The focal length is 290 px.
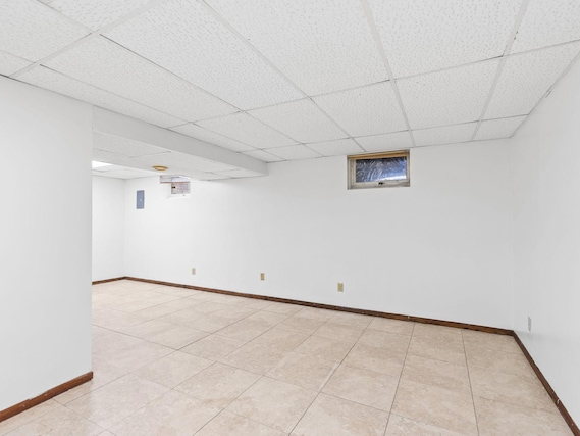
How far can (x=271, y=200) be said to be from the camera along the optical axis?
4.93 meters

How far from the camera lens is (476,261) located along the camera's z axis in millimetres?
3608

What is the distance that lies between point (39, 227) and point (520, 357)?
4.43m

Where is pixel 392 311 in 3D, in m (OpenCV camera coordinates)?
(1.43, 1.31, 4.03)

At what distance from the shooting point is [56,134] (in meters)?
2.21

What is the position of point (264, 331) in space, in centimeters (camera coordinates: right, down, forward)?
(-32, 141, 358)

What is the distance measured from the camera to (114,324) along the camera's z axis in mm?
3819

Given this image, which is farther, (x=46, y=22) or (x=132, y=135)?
(x=132, y=135)

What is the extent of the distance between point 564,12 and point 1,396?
3.97 meters

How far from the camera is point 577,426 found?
1792 millimetres

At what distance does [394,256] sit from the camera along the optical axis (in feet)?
13.2

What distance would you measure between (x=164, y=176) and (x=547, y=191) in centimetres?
619

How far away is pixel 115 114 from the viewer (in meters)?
2.63

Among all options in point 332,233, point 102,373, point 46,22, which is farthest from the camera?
point 332,233

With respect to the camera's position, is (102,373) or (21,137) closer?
(21,137)

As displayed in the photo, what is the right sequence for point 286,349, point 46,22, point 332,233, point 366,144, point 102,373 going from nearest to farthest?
point 46,22
point 102,373
point 286,349
point 366,144
point 332,233

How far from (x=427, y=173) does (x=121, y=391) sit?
13.3 ft

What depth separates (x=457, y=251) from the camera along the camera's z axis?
3703 millimetres

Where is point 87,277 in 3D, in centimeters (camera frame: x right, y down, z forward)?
(-174, 51, 243)

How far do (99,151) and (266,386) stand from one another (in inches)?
118

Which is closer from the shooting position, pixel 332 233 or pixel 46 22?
pixel 46 22

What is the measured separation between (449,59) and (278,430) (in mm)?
2595

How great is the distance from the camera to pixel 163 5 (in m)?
1.32
